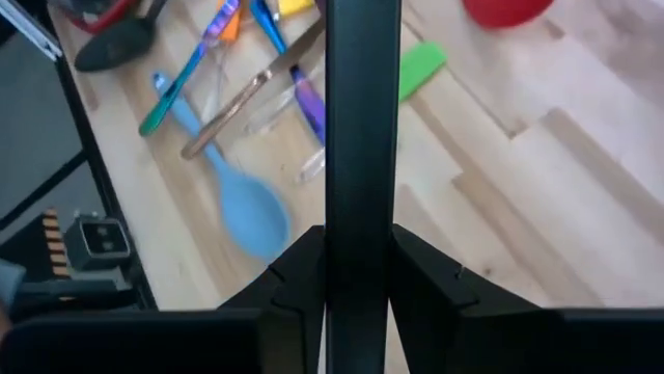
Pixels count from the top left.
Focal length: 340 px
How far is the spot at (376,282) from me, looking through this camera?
0.092m
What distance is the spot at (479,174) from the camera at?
0.273m
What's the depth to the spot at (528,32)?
0.280m
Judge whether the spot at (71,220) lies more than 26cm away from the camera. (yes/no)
Yes
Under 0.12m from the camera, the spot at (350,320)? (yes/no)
Yes
